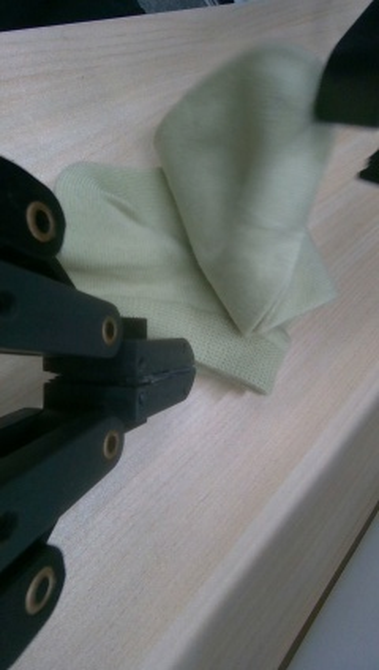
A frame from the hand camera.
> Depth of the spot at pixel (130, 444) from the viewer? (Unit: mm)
113mm
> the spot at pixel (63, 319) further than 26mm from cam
yep
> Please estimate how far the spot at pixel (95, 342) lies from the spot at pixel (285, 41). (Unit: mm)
222mm
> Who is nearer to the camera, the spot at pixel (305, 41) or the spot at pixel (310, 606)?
the spot at pixel (310, 606)
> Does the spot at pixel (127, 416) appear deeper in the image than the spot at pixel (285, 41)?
nope
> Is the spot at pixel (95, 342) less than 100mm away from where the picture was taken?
yep
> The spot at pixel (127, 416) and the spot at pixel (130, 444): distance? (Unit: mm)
45mm
